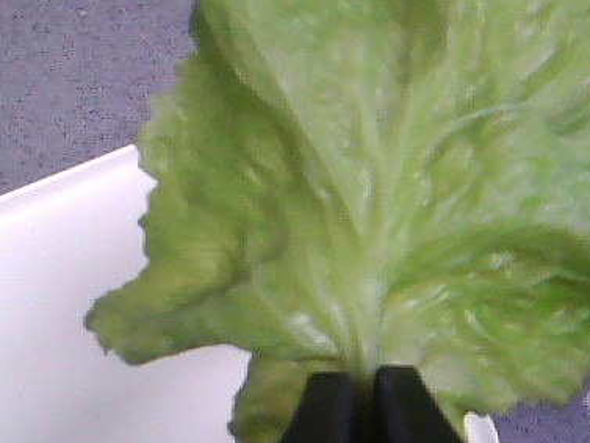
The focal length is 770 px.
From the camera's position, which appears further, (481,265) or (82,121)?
(82,121)

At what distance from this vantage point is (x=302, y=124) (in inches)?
4.89

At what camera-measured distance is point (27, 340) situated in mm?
382

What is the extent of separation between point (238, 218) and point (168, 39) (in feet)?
1.352

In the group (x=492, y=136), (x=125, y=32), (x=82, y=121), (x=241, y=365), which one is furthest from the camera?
(x=125, y=32)

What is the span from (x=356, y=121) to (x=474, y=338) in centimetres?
4.3

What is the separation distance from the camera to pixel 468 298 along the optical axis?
0.130 meters

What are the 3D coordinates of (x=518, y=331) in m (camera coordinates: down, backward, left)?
(0.019, -0.134, -0.039)

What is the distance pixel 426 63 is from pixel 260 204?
3.5cm

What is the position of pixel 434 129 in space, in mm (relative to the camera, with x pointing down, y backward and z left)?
(-15, -125, -23)

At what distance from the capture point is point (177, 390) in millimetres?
391

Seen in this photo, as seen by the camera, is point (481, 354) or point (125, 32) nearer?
point (481, 354)

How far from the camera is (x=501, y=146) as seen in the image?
0.404 ft

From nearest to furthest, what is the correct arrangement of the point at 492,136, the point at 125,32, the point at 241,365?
the point at 492,136, the point at 241,365, the point at 125,32

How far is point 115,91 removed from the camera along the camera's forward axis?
0.481m

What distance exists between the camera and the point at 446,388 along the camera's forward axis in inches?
5.08

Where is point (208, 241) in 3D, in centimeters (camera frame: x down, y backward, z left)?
(0.3, -13.2, 1.4)

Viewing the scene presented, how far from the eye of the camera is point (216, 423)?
38.8 centimetres

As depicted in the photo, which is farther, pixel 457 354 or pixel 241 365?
pixel 241 365

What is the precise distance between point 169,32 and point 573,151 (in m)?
0.433

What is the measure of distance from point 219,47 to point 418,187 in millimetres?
40

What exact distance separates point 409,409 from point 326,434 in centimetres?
1.2

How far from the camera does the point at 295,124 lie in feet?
0.409
